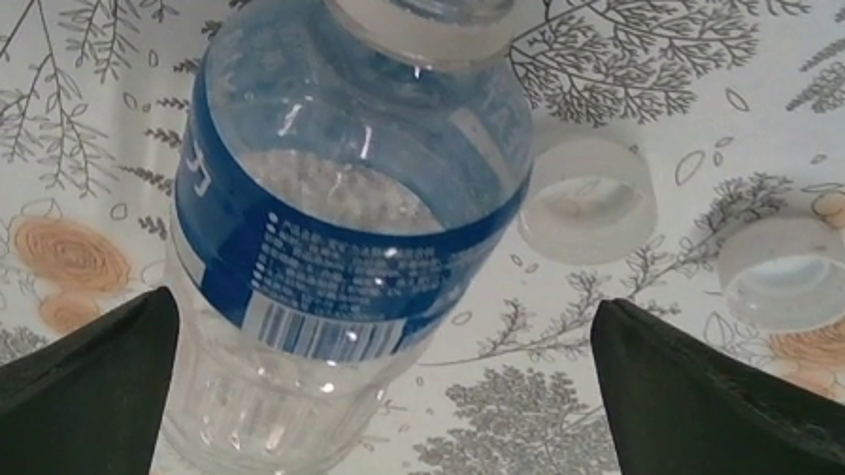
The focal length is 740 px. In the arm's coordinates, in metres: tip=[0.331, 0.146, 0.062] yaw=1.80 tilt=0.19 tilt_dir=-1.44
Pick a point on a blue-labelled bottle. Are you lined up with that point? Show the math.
Blue-labelled bottle: pixel (357, 161)
Going straight down, the gripper lands at: (383, 309)
Error right in the image ~ -0.003 m
Error up in the image ~ 0.044 m
Image right, in the arm's axes = (cos(yaw), sin(yaw)) = (cos(1.80), sin(1.80)) = (-0.227, 0.974)
Image up, in the arm's axes = (-sin(yaw), cos(yaw)) = (-0.974, -0.227)
Move = error right * image right + error up * image up = -0.003 * (-0.227, 0.974) + 0.044 * (-0.974, -0.227) = (-0.042, -0.013) m
New position = tip + move = (0.331, 0.146) + (-0.042, -0.013) = (0.289, 0.133) m
Distance to move = sqrt((-0.042)**2 + (-0.013)**2) = 0.044 m
Lined up (within 0.02 m)? 0.044 >= 0.02, so no
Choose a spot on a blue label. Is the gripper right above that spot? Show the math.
Blue label: pixel (323, 291)
Going straight down, the gripper lands at: (383, 309)
Error right in the image ~ -0.008 m
Error up in the image ~ 0.020 m
Image right, in the arm's axes = (cos(yaw), sin(yaw)) = (cos(1.80), sin(1.80)) = (-0.227, 0.974)
Image up, in the arm's axes = (-sin(yaw), cos(yaw)) = (-0.974, -0.227)
Move = error right * image right + error up * image up = -0.008 * (-0.227, 0.974) + 0.020 * (-0.974, -0.227) = (-0.018, -0.012) m
New position = tip + move = (0.331, 0.146) + (-0.018, -0.012) = (0.313, 0.134) m
Distance to move = sqrt((-0.018)**2 + (-0.012)**2) = 0.022 m
Lined up (within 0.02 m)? 0.022 >= 0.02, so no
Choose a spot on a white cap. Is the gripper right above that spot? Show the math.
White cap: pixel (789, 281)
Going straight down, the gripper lands at: (383, 309)
Error right in the image ~ 0.094 m
Error up in the image ~ -0.024 m (as if seen from straight overhead; perspective puts the point's pixel above the landing spot)
Image right, in the arm's axes = (cos(yaw), sin(yaw)) = (cos(1.80), sin(1.80)) = (-0.227, 0.974)
Image up, in the arm's axes = (-sin(yaw), cos(yaw)) = (-0.974, -0.227)
Move = error right * image right + error up * image up = 0.094 * (-0.227, 0.974) + (-0.024) * (-0.974, -0.227) = (0.002, 0.097) m
New position = tip + move = (0.331, 0.146) + (0.002, 0.097) = (0.333, 0.243) m
Distance to move = sqrt(0.002**2 + 0.097**2) = 0.097 m
Lined up (within 0.02 m)? 0.097 >= 0.02, so no
